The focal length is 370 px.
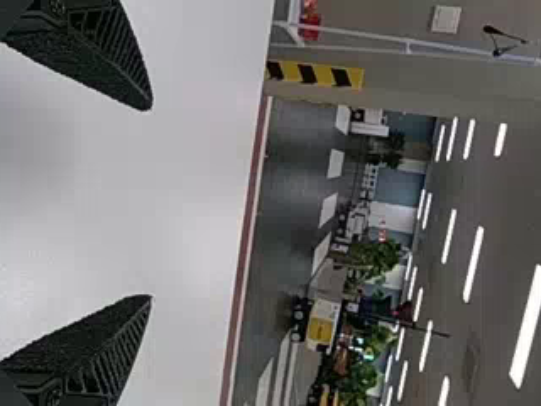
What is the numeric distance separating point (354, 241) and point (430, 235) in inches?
90.86

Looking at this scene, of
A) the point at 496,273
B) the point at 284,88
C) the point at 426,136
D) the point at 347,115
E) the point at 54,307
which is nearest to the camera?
the point at 54,307

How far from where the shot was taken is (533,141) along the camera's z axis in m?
4.261

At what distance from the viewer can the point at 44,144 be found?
241 mm

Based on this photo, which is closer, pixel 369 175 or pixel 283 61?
pixel 283 61

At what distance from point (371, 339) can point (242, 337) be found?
26.993ft

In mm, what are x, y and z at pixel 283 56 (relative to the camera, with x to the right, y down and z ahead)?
(73, -801, 1998)

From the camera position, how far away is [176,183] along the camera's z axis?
0.386 metres

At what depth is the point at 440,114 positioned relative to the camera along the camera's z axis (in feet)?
7.833

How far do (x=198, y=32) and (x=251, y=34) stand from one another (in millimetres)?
126

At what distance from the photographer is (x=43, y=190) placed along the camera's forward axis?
0.808 feet

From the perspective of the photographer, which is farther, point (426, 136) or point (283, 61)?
point (426, 136)

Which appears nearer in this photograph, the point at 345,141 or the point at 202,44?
the point at 202,44

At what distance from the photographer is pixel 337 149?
7144 millimetres

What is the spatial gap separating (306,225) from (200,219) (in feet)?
17.283

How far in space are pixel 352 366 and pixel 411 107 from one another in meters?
8.753

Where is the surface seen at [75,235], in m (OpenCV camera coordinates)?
(-0.141, 0.024, 0.276)

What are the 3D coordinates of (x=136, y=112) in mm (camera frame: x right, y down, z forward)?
(-110, -75, 311)

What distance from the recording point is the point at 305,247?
5751mm

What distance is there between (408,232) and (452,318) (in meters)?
4.380

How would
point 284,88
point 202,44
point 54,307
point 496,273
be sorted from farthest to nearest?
point 496,273 > point 284,88 > point 202,44 > point 54,307

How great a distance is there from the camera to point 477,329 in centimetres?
505.1

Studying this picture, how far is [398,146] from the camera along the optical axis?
10.558 meters
